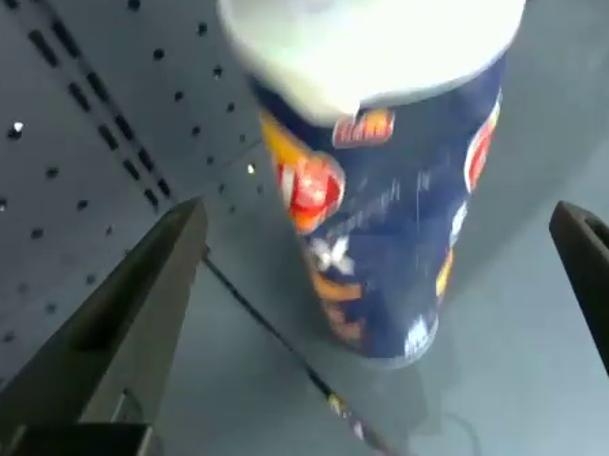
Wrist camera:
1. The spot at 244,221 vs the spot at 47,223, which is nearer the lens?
spot at 47,223
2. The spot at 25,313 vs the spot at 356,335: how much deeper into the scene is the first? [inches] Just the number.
1.5
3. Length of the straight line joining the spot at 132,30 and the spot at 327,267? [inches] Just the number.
5.8
